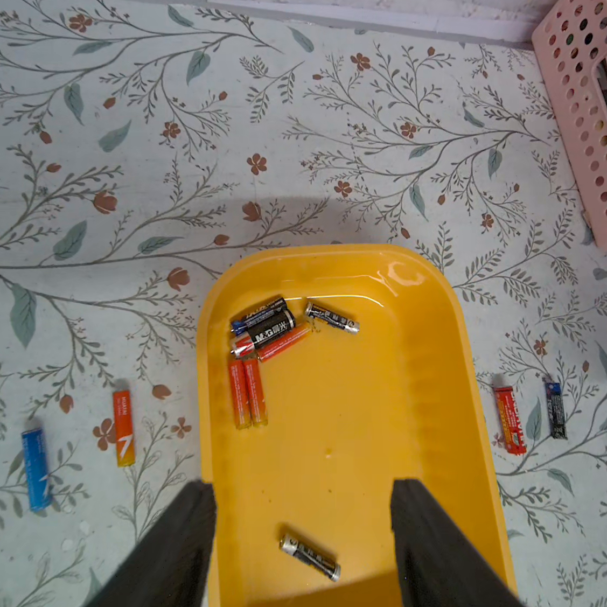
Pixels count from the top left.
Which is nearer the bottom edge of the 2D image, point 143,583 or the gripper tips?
point 143,583
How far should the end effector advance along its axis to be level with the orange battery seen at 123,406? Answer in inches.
4.4in
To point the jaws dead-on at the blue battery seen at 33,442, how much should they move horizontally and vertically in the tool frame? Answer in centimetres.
left by 16.6cm and down by 8.2cm
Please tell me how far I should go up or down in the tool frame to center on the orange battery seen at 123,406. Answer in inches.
down by 2.9in
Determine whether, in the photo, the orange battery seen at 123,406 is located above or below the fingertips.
above
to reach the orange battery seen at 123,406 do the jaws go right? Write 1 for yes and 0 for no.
0
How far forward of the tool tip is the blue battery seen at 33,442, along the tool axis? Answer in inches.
3.6in
